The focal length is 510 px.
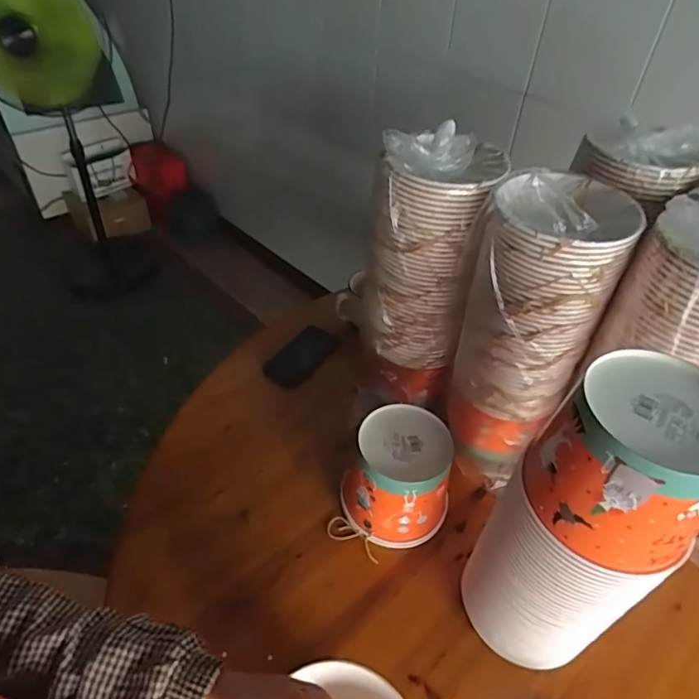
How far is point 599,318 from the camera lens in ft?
2.097

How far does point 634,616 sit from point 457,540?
24.5cm

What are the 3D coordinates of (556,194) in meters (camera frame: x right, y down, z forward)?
(0.226, -0.169, 0.558)

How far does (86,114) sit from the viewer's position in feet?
7.911

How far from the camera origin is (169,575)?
2.304 ft

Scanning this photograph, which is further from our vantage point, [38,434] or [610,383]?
[38,434]

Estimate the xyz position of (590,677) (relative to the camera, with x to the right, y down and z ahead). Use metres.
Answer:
(0.298, 0.404, 0.631)

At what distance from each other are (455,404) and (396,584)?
11.00 inches

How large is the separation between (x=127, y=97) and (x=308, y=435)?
7.594 feet

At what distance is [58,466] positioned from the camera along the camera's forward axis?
1.711 metres

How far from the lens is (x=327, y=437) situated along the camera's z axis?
0.872 m

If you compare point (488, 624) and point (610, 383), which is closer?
point (610, 383)

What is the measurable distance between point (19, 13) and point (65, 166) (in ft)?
3.405

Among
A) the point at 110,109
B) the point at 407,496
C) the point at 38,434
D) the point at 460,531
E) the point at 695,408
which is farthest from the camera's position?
the point at 110,109

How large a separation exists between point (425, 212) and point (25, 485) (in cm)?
166.9

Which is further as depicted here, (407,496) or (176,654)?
(407,496)

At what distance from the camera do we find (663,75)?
3.239 feet

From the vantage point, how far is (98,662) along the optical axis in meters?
0.315

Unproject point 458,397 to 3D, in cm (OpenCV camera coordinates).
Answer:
(16.8, 7.5, 79.2)

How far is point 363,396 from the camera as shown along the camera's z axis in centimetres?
92.2

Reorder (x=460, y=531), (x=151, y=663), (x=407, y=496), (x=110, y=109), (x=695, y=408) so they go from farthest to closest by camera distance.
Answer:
(x=110, y=109) > (x=460, y=531) > (x=407, y=496) > (x=695, y=408) > (x=151, y=663)

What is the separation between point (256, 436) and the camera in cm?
87.4

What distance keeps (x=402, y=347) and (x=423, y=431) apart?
144 mm
